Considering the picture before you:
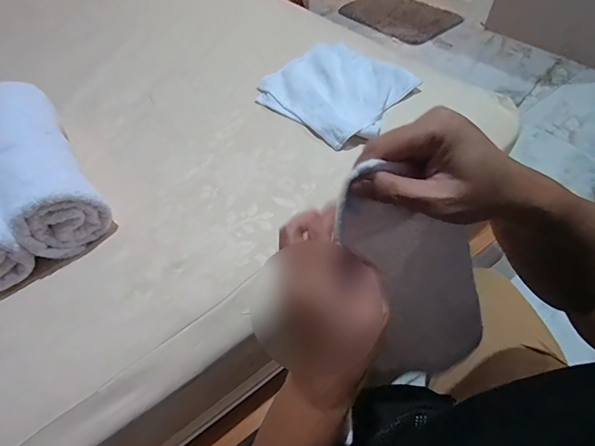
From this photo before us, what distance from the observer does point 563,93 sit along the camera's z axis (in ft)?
4.424

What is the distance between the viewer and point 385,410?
0.354 meters

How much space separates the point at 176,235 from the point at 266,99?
1.003 ft

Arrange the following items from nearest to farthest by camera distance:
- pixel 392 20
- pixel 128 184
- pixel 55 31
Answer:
pixel 128 184 < pixel 55 31 < pixel 392 20

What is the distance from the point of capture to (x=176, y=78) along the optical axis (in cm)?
72.9

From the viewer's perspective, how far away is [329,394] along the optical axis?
0.826 feet

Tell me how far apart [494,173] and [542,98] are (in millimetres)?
1439

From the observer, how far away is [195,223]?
48.7cm

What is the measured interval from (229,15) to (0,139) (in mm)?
769

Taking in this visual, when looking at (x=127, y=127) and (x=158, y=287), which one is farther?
(x=127, y=127)

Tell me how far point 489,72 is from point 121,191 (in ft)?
5.199

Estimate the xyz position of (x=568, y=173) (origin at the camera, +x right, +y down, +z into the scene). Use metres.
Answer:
(0.863, -0.160, 1.124)

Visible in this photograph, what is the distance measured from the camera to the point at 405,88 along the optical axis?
603 millimetres

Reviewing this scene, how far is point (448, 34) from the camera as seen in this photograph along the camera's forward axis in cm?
156.2

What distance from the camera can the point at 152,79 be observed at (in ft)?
2.438

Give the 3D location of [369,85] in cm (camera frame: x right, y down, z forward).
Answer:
(12.9, -24.7, 62.6)

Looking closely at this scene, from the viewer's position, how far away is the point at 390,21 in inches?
69.79

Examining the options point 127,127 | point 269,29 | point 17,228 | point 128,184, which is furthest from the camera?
point 269,29

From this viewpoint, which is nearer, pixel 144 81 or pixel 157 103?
pixel 157 103

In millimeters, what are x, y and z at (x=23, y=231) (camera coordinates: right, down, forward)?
(-330, 10, 412)

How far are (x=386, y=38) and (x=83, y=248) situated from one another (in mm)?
1700

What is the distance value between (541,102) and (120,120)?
1443 millimetres

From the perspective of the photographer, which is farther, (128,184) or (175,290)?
(128,184)
